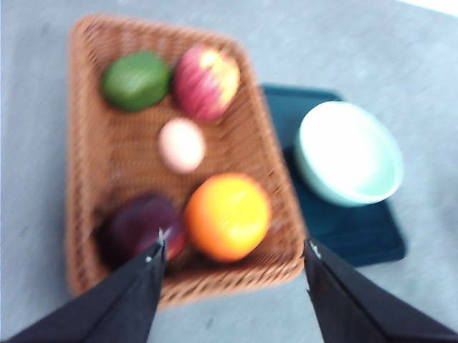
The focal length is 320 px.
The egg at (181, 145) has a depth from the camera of 32.7cm.
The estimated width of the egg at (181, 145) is 4.6cm.
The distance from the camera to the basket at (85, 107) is 29.0cm.
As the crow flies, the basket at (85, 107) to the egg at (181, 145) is 9.2cm.
